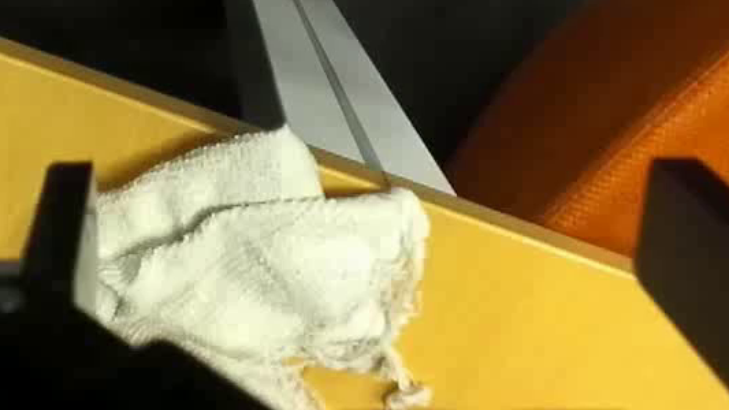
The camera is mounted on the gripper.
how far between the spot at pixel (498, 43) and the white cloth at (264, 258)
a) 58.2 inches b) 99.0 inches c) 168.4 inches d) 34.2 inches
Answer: d
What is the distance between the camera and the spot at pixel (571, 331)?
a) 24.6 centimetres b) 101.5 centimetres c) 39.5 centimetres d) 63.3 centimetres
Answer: d
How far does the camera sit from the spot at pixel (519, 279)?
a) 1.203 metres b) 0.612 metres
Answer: b
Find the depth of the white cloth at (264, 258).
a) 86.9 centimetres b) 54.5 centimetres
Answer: b
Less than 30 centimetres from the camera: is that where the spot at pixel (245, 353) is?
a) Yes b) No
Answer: b
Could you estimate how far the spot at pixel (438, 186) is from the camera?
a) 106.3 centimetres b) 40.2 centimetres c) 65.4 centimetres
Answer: c
